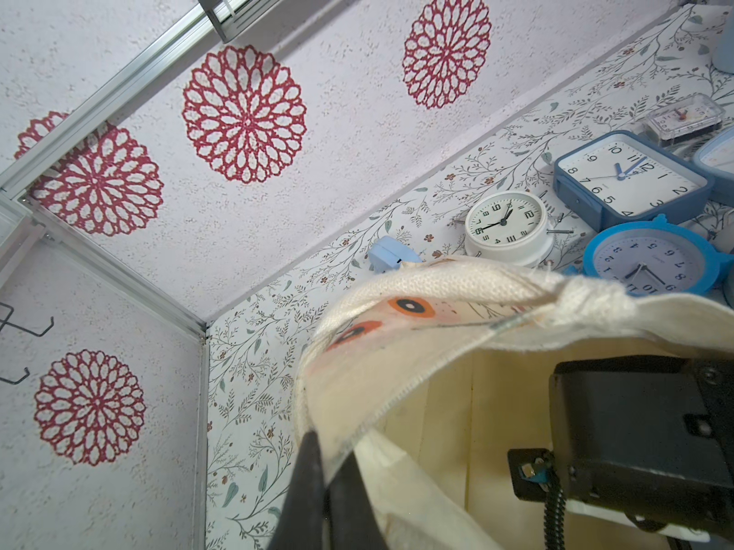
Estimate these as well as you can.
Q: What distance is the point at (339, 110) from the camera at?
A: The depth is 0.539 m.
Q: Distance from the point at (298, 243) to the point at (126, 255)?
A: Best guess: 0.338 m.
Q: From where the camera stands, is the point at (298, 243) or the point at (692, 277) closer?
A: It's the point at (692, 277).
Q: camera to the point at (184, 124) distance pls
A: Its depth is about 0.459 m.
